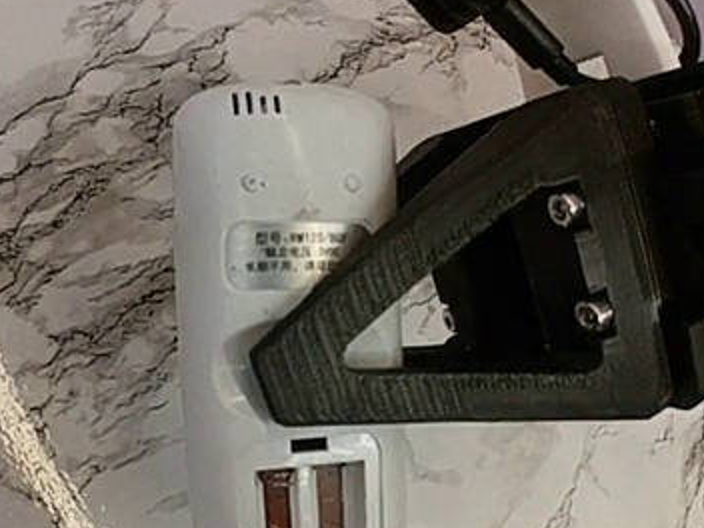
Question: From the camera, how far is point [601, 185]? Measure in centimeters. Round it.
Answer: About 12 cm.

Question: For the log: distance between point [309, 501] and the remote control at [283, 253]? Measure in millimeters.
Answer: About 48 mm.

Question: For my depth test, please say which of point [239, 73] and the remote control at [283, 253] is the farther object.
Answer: Point [239, 73].

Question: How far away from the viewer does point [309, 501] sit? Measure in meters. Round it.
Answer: About 0.12 m.

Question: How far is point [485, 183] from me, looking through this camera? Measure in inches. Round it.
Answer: About 5 in.

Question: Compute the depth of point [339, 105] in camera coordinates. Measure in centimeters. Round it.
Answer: About 13 cm.

